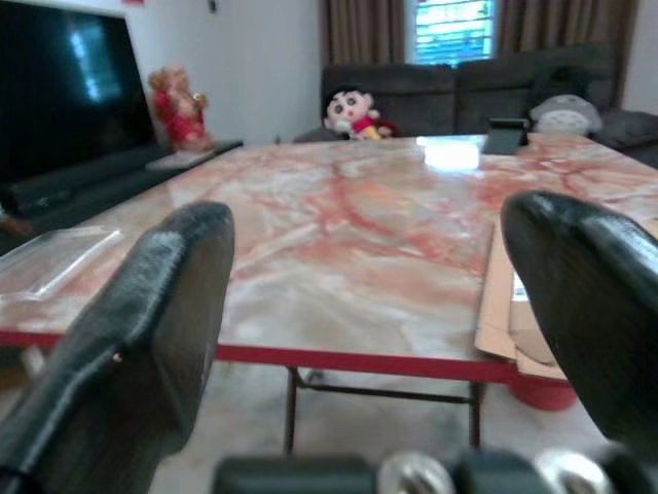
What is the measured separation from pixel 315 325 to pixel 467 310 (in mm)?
124

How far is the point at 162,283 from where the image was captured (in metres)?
0.061

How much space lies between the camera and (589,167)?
0.701 m

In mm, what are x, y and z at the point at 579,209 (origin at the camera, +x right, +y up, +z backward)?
(46, 5, -76)

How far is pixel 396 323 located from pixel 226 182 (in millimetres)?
565

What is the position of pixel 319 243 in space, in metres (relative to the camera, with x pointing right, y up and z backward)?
(-0.012, -0.004, -0.487)

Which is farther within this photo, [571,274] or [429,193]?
[429,193]

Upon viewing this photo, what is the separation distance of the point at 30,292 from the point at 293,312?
27.9 cm

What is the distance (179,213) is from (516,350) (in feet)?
0.869

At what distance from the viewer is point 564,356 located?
0.079m

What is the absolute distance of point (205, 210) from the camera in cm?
8.7

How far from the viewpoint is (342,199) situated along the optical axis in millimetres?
637

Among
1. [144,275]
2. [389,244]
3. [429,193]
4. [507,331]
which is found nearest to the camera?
[144,275]

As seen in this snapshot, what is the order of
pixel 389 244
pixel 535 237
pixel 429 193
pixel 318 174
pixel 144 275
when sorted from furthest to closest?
pixel 318 174 → pixel 429 193 → pixel 389 244 → pixel 535 237 → pixel 144 275

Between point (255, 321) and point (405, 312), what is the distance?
0.125 metres

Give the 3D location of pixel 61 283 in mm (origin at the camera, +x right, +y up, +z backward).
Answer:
(-287, -47, -444)

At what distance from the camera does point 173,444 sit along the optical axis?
0.068 meters

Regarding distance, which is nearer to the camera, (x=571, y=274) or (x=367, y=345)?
(x=571, y=274)

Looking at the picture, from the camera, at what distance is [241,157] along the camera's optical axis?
3.312 ft

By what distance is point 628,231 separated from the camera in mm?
67

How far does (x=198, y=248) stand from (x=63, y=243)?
22.63 inches

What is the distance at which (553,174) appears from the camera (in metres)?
0.676

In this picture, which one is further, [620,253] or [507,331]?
[507,331]
